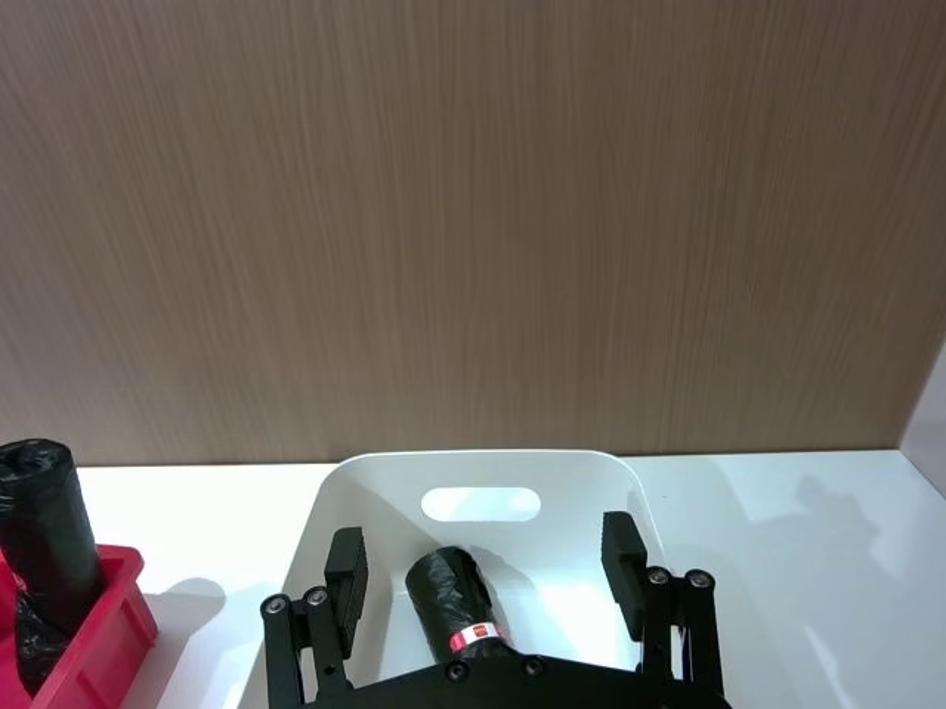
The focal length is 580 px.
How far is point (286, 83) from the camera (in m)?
0.38
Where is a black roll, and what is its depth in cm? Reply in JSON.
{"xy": [448, 591], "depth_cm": 37.6}
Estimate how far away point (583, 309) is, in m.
0.47
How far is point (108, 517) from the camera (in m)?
0.51
